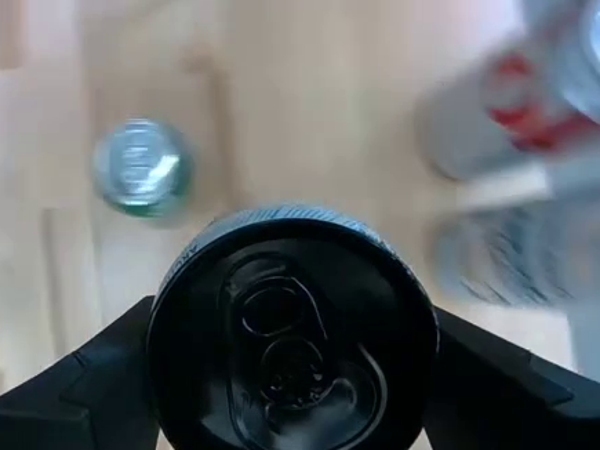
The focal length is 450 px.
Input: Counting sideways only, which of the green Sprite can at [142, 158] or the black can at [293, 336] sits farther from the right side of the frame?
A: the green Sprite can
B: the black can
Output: A
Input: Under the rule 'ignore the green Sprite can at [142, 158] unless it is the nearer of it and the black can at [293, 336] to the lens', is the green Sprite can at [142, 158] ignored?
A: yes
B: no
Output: A
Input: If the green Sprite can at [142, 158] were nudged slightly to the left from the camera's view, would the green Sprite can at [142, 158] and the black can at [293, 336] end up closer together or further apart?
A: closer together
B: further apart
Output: B
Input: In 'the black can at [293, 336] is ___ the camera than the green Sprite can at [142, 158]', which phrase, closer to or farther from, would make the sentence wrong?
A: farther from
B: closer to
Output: A
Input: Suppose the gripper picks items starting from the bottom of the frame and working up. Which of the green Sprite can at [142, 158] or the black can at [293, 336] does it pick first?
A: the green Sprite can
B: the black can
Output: B
